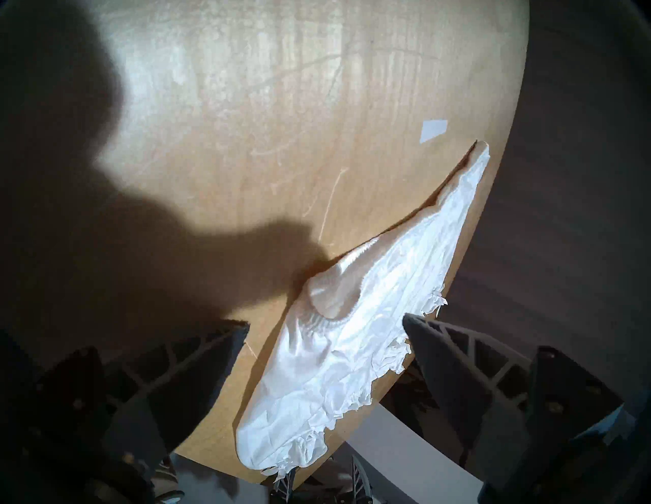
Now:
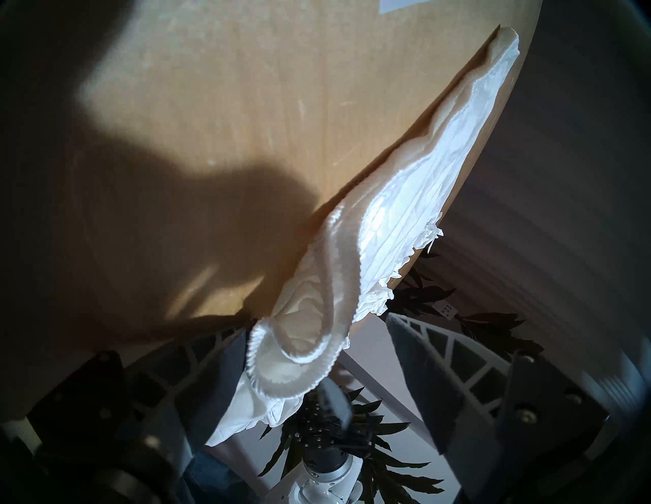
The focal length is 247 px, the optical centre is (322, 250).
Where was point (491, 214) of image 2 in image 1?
[488, 302]
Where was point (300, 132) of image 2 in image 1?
[385, 191]
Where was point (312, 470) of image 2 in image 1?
out of view
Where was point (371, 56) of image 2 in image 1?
[413, 162]
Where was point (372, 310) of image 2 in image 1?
[393, 366]
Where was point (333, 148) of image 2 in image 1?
[394, 203]
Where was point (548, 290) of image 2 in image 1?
hidden
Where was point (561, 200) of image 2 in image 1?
[551, 282]
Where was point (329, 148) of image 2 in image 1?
[392, 202]
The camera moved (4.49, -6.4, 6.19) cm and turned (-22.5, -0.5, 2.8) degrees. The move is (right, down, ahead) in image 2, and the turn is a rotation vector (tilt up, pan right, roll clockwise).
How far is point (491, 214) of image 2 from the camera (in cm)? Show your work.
Match in image 1: (488, 302)
Lens distortion: too large to triangulate
Depth ≈ 101.7 cm
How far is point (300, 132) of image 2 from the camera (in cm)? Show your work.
Match in image 1: (385, 191)
Lens distortion: small
Corrected for the turn = (385, 191) rotated by (22.5, 0.5, -2.8) degrees = (394, 67)
Parallax in x = 394 - 300 = 94 px
Pixels from centre = 394 - 322 = 72 px
Depth = (focal length · move right - pixels from centre · move ahead) / parallax = (247 · 4.49 - 72 · 6.19) / 94 = (1109.03 - 445.68) / 94 = 663.35 / 94 = 7.1 cm
